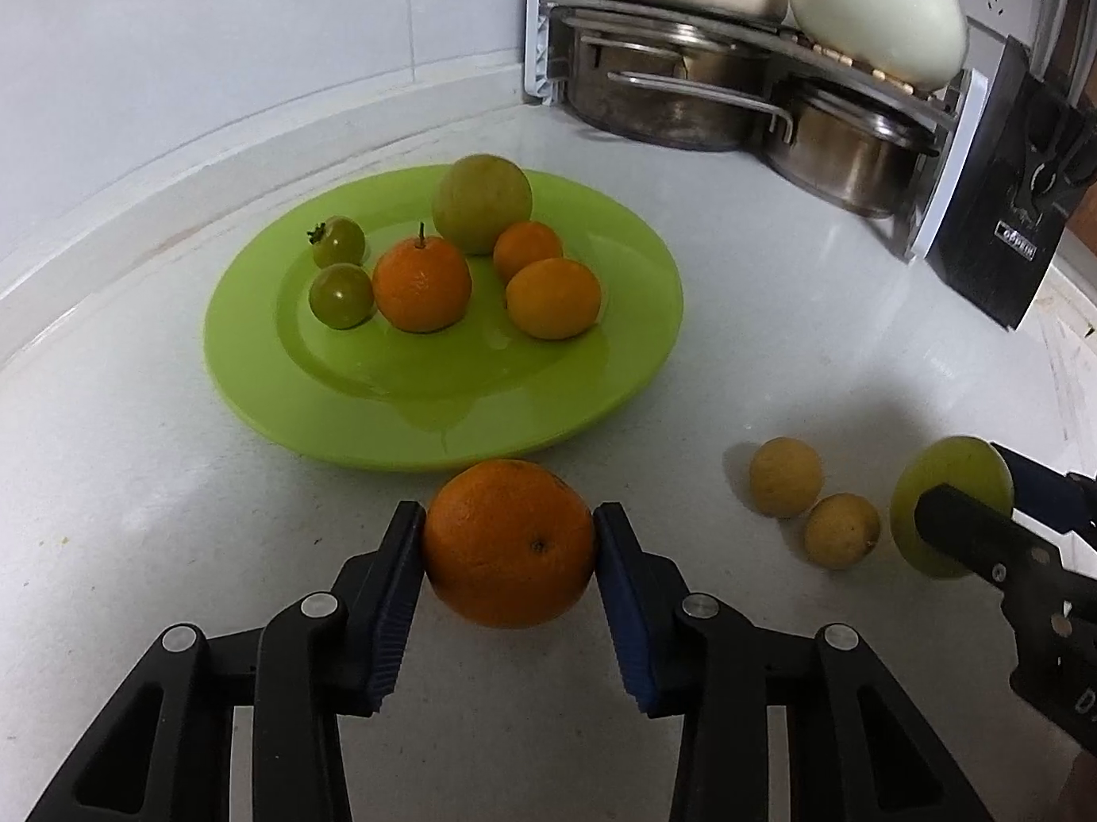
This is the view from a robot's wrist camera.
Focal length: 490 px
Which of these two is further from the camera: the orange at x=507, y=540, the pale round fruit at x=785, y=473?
the pale round fruit
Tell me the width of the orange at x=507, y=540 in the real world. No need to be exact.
4 cm
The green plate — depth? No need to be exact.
18 cm
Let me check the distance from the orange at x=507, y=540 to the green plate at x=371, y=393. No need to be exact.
10 cm
